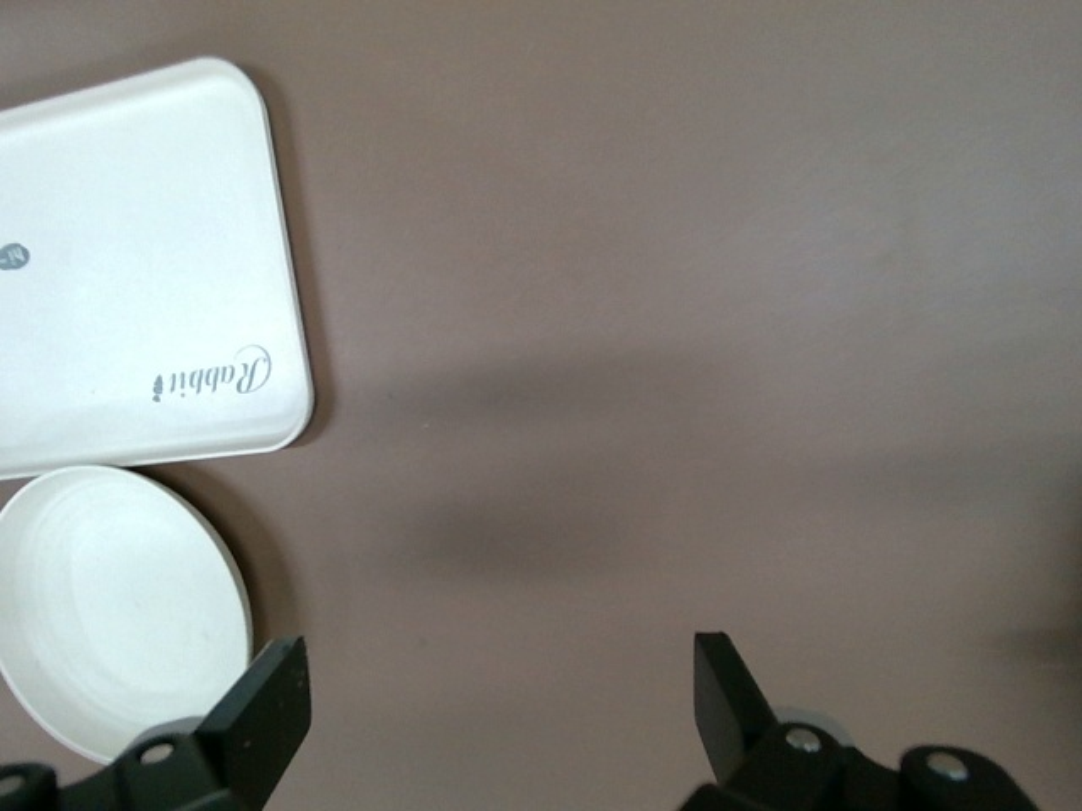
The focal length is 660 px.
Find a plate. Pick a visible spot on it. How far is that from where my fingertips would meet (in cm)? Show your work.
Where the fingertips would meet: pixel (502, 646), depth ≈ 16.4 cm
Plate: pixel (125, 617), depth ≈ 42.9 cm
Forward = object depth − fingertip depth = 42.9 − 16.4 = 26.5 cm
Right of the fingertips ≈ -26.7 cm
Down from the fingertips ≈ 7.9 cm
Straight-line distance = √(forward² + right² + down²) = √(26.5² + (-26.7)² + 7.9²) = 38.4 cm
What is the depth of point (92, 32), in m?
0.379
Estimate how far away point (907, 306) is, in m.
0.303
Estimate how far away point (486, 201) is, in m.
0.341
